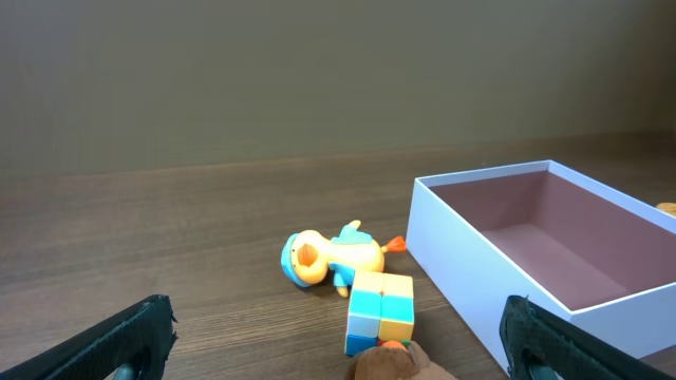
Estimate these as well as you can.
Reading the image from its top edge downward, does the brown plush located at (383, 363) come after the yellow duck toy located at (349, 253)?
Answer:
yes
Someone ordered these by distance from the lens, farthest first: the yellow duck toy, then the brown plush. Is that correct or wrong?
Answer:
correct
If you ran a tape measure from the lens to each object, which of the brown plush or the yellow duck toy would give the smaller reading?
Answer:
the brown plush
